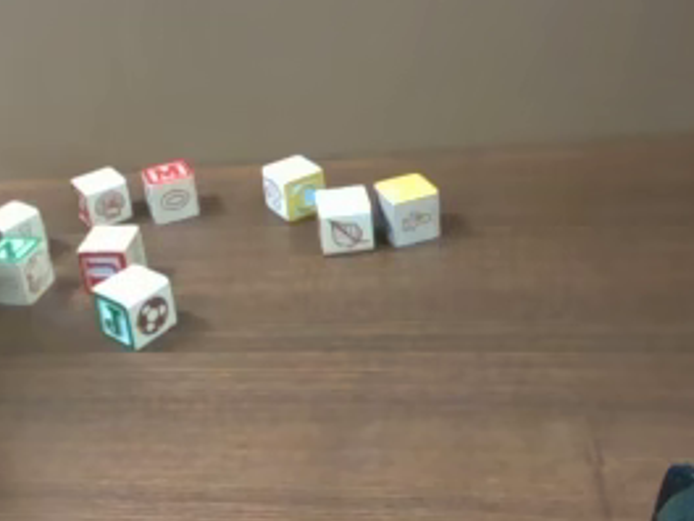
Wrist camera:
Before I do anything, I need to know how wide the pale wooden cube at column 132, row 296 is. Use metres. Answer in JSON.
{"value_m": 0.043}
